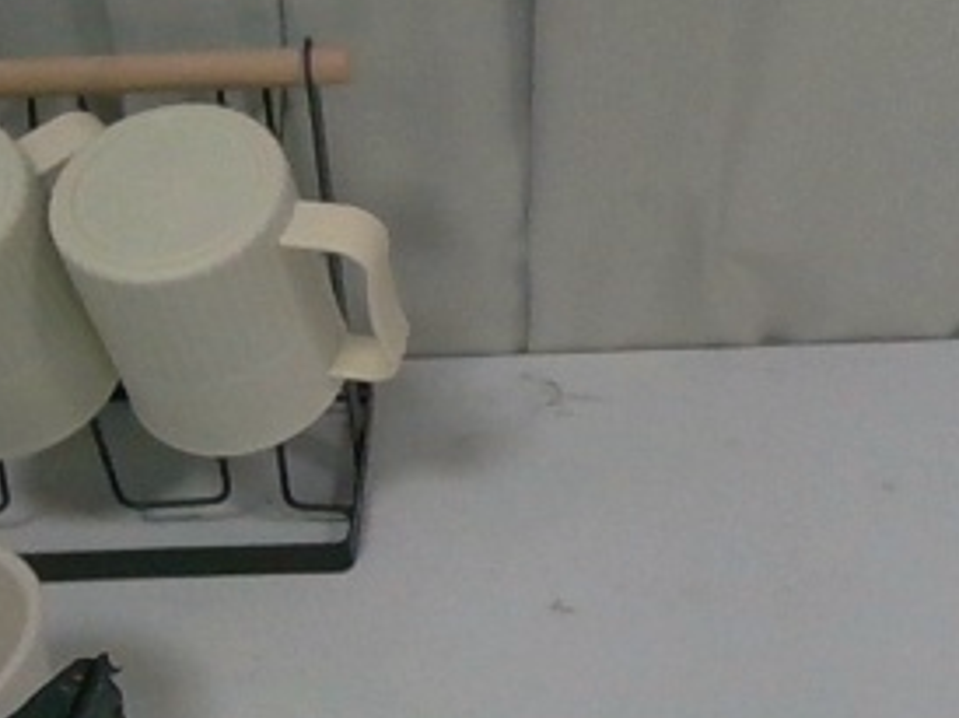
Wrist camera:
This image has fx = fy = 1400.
Q1. I'm wondering whether the white mug at 187,232 is less wide than 5 centimeters. Write 1 for yes and 0 for no.
A1. 0

Q2. Say the depth of the white mug at 187,232. Answer in cm. A rough figure will do. Tell me briefly.
A2. 42 centimeters.

